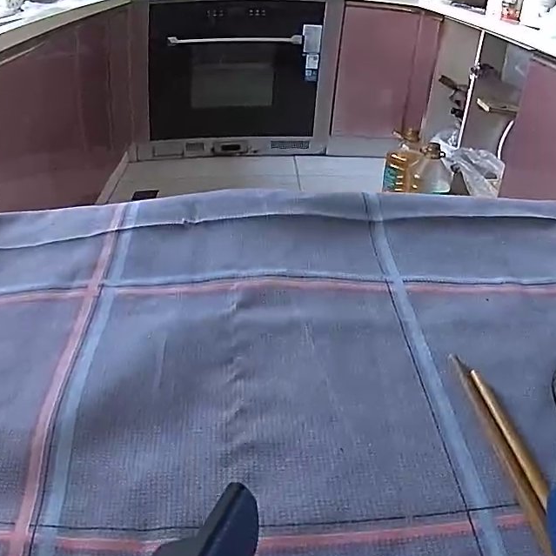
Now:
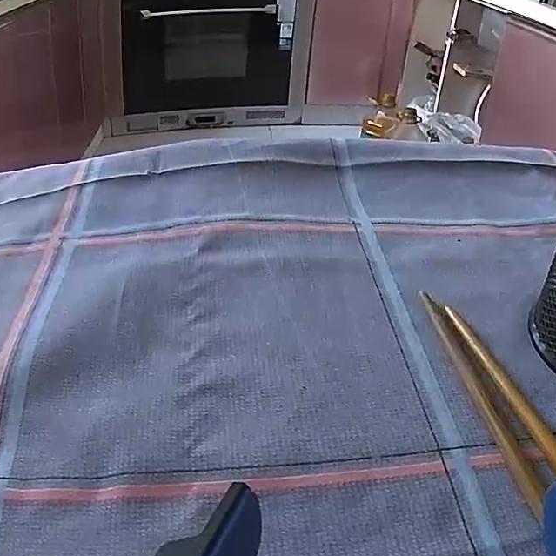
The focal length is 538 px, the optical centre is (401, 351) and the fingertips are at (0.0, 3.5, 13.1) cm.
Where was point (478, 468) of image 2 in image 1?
[503, 527]
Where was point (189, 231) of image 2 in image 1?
[226, 285]
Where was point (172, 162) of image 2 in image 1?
[208, 212]
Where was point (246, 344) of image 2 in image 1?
[286, 405]
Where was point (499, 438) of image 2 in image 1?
[522, 497]
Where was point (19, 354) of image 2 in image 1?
[64, 404]
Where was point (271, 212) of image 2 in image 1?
[305, 268]
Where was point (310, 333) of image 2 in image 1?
[345, 395]
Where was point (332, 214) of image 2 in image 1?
[365, 271]
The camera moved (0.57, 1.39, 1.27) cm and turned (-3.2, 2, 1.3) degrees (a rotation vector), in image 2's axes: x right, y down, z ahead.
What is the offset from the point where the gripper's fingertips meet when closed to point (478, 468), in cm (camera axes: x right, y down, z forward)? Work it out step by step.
Match in image 1: (503, 527)
Lens distortion: too large to triangulate
Depth by eye ~ 18.2 cm
Right of the camera = (x - centre x) * depth / focal length = (478 - 401) * 18.2 / 538 = 2.6 cm
Down from the camera = (y - centre y) * depth / focal length = (468 - 351) * 18.2 / 538 = 4.0 cm
From the fingertips = (right, down, depth) - fingertips = (2.6, 4.0, 18.2) - (0.0, 3.5, 13.1) = (2.6, 0.5, 5.1) cm
Between the fingers? no
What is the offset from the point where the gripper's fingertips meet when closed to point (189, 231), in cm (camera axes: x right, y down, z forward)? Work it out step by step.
Match in image 1: (226, 285)
Lens distortion: too large to triangulate
Depth by eye ~ 25.5 cm
Right of the camera ~ -10.9 cm
Down from the camera ~ -6.2 cm
From the fingertips = (right, down, depth) - fingertips = (-10.9, -6.2, 25.5) - (0.0, 3.5, 13.1) = (-10.9, -9.7, 12.4) cm
Between the fingers? no
